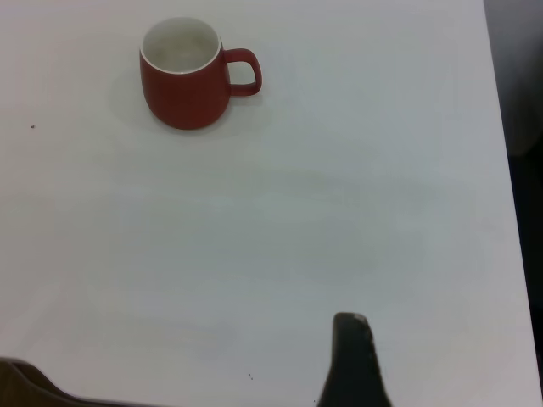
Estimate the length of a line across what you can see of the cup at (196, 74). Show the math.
Real span ≈ 11.2 cm
Endpoints: (161, 22), (223, 113)
Span in pixels = sqrt((223 - 161)^2 + (113 - 22)^2) = 110 px
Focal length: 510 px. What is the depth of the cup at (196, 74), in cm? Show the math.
Distance from the camera = focal length * real span / span in pixels = 510 * 11.2 / 110 = 51.9 cm
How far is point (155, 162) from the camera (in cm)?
55.5
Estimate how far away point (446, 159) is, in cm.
57.1
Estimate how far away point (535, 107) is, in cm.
118.0
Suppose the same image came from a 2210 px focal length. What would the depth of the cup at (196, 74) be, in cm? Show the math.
Distance from the camera = focal length * real span / span in pixels = 2210 * 11.2 / 110 = 225.0 cm
